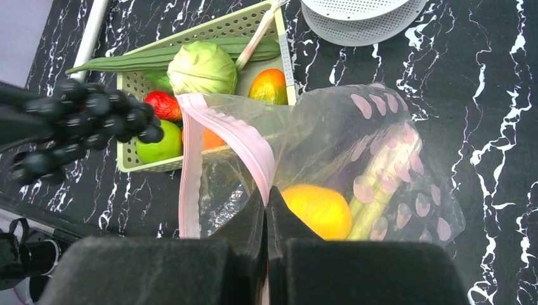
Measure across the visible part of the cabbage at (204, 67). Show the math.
Actual size ≈ 9.5 cm
Endpoints: (167, 69), (235, 67)
Size in the image = √((235 - 167)² + (69 - 67)²) = 68 px
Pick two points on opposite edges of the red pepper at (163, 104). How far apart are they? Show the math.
Actual size ≈ 6.7 cm
Endpoints: (152, 91), (178, 121)
Size in the image = √((178 - 152)² + (121 - 91)²) = 40 px
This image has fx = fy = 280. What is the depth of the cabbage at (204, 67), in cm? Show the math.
Distance from the camera = focal length × actual size / size in the image = 280 × 9.5 / 68 = 39.1 cm
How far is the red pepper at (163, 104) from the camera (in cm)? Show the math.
Distance from the camera = focal length × actual size / size in the image = 280 × 6.7 / 40 = 46.9 cm
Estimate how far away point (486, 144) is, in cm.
35.2
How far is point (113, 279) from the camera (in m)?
0.031
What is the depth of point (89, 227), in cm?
53.4
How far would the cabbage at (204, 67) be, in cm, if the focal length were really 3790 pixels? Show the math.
Distance from the camera = focal length × actual size / size in the image = 3790 × 9.5 / 68 = 529.5 cm
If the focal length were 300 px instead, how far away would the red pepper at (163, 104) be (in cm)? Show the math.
Distance from the camera = focal length × actual size / size in the image = 300 × 6.7 / 40 = 50.2 cm
